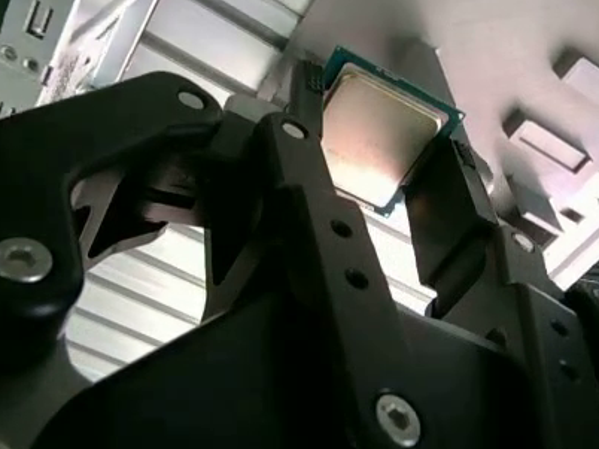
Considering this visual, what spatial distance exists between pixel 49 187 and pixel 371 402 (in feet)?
0.16

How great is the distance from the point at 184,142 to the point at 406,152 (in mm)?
67

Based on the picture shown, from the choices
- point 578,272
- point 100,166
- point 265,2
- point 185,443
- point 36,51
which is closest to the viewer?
point 185,443

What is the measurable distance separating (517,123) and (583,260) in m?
0.14

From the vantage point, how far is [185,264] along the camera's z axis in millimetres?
455

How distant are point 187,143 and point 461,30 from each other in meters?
0.27

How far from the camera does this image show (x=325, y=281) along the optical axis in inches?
3.06

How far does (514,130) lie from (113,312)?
0.34 metres

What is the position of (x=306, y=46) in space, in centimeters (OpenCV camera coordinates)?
(0.4, -10.5, 34.2)

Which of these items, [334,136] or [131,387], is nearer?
[131,387]

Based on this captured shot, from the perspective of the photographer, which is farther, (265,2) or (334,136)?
(265,2)

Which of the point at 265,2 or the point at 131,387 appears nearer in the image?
the point at 131,387

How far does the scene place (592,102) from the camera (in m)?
0.35

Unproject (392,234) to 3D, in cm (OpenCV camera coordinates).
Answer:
(6.8, 0.7, 42.9)

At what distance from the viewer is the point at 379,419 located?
6.5 cm

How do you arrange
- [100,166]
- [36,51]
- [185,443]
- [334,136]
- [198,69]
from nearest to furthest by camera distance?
[185,443] → [100,166] → [334,136] → [36,51] → [198,69]

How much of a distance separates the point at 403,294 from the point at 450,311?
0.35 metres

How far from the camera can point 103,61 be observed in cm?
35.0

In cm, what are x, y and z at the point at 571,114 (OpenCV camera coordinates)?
(17.0, -6.9, 35.5)

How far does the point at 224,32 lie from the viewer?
345mm

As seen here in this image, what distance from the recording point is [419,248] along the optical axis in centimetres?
14.4

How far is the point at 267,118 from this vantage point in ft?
0.38

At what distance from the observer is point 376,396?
6.6 cm
